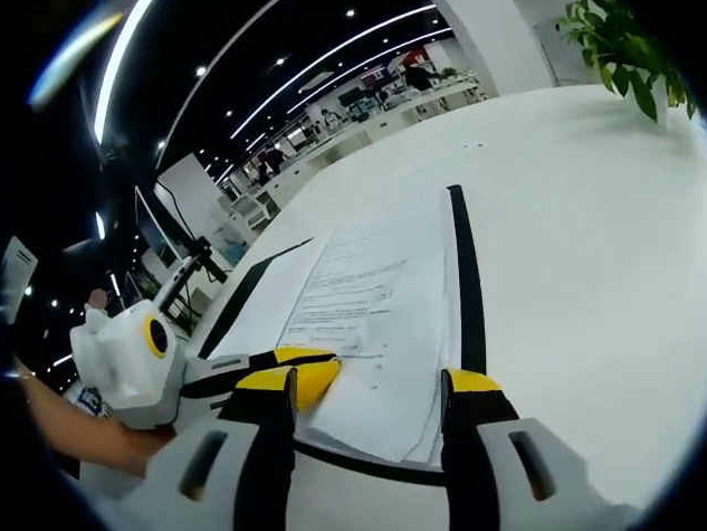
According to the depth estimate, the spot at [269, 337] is 10.3 inches from the camera.
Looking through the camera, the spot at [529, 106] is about 15.6 inches away.
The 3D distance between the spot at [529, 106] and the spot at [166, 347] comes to 32.9 inches.
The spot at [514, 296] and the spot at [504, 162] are 9.3 inches apart.
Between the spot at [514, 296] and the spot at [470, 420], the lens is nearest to the spot at [470, 420].
